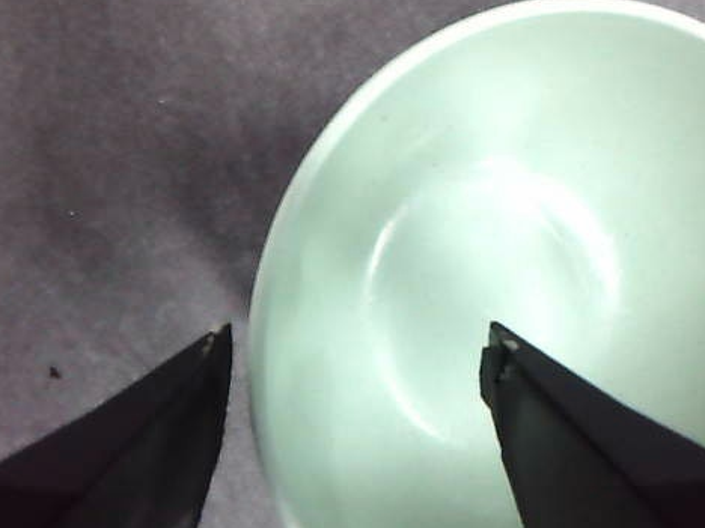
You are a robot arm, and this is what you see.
What three-part shift, in the hand's frame, reaches the pale green bowl at pixel x=583, y=172 (centimeters)? A rough figure will do.
7 to the right, 1 up, 8 forward
